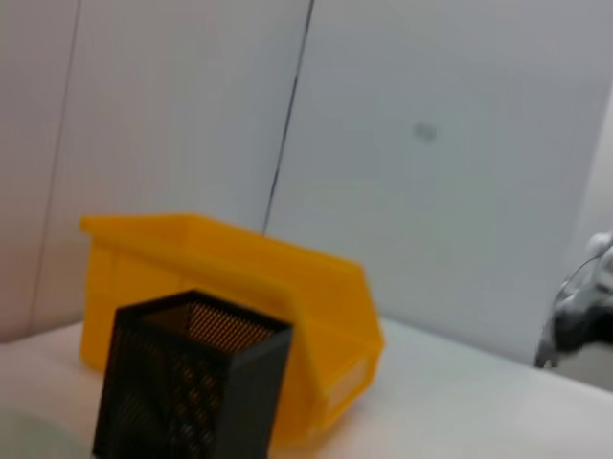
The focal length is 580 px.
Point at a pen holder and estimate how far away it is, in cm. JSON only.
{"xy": [187, 383], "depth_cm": 27.4}
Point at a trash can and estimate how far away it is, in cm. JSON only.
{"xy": [288, 288], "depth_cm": 36.5}
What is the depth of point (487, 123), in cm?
73.1
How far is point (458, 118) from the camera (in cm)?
74.2
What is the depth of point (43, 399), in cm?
39.7
